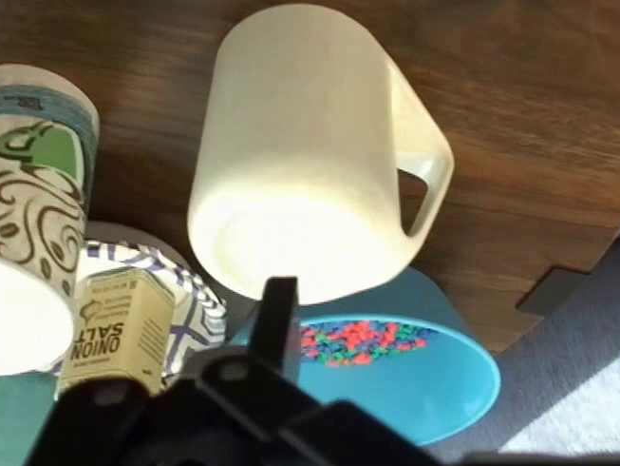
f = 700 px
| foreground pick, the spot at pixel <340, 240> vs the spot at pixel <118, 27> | the spot at pixel <340, 240> |
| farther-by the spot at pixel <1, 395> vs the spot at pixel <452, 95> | 116 mm |
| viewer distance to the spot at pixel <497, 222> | 392 mm |
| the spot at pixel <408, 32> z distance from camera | 298 mm |
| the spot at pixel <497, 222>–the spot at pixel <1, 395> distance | 315 mm |
